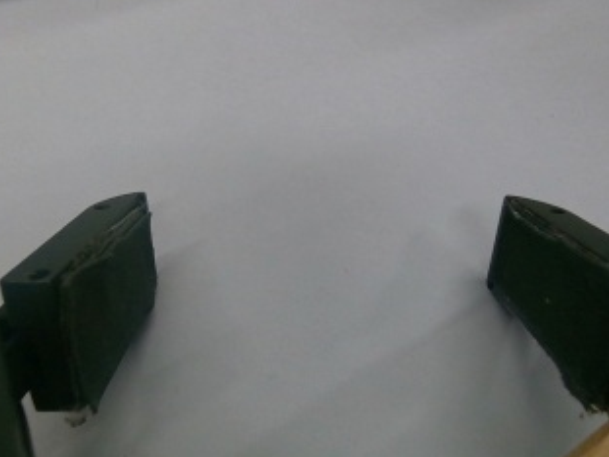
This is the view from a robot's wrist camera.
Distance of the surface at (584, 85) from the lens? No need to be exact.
15cm.
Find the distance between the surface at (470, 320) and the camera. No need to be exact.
10cm.
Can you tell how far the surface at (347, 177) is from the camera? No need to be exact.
12cm.
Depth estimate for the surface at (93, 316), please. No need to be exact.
6cm.
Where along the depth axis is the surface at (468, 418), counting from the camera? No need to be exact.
9cm.
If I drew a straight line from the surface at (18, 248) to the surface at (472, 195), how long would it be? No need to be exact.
12cm.
